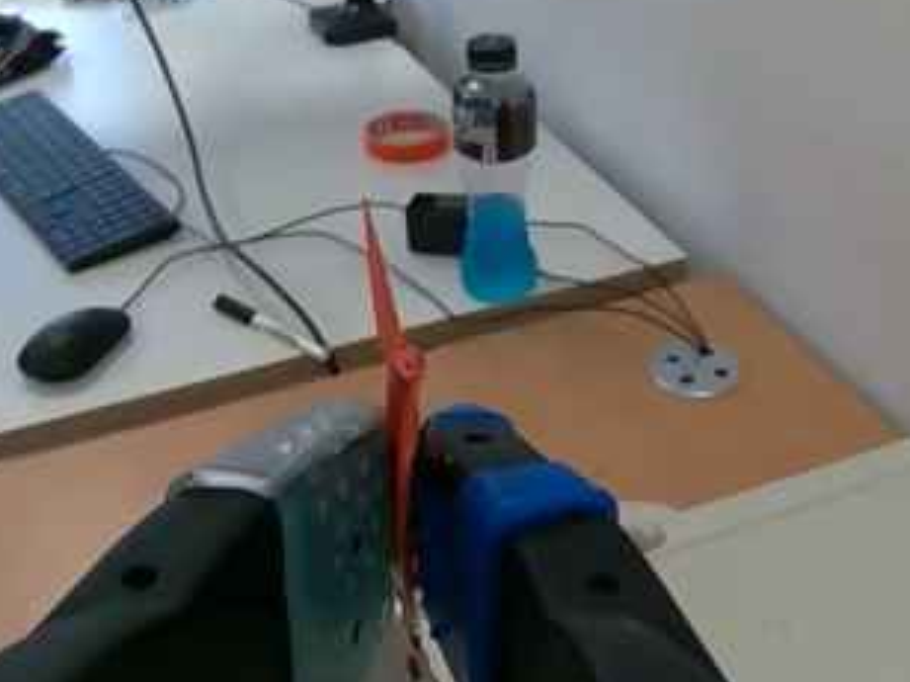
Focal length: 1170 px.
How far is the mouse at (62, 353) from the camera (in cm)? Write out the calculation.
Physical size ≈ 8.6 cm
Endpoints: (37, 379), (106, 309)
Apparent size = √((106 - 37)² + (379 - 309)²) = 98 px
Distance = focal length × physical size / apparent size = 1170 × 8.6 / 98 = 102.7 cm
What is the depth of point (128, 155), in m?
1.27
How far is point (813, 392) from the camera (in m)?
0.94
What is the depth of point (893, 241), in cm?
84.6
